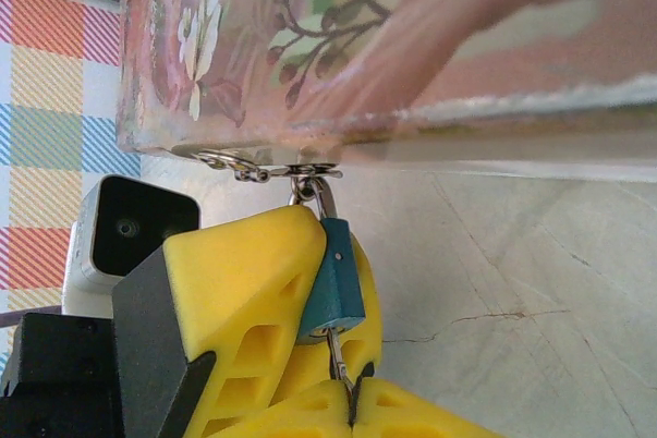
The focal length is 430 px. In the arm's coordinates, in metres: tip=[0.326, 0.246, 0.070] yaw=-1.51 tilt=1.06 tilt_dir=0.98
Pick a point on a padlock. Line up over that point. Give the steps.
Padlock: at (331, 278)
Where the gripper would land: (511, 369)
Offset right in the picture: about -0.001 m
Offset up in the picture: about 0.026 m
Picture right, in the arm's axes = (cos(yaw), sin(yaw)) = (cos(-1.51), sin(-1.51)) = (0.061, -0.998)
Picture up, in the arm's axes = (-sin(yaw), cos(yaw)) = (0.998, 0.061)
Move = offset right * picture right + offset up * picture up = -0.001 * (0.061, -0.998) + 0.026 * (0.998, 0.061) = (0.026, 0.003) m
Goal = tip + move = (0.326, 0.246) + (0.026, 0.003) = (0.352, 0.249) m
Length of the move = sqrt(0.026^2 + 0.003^2) = 0.026 m
Lined up before moving (within 0.02 m)? 0.026 >= 0.02, so no
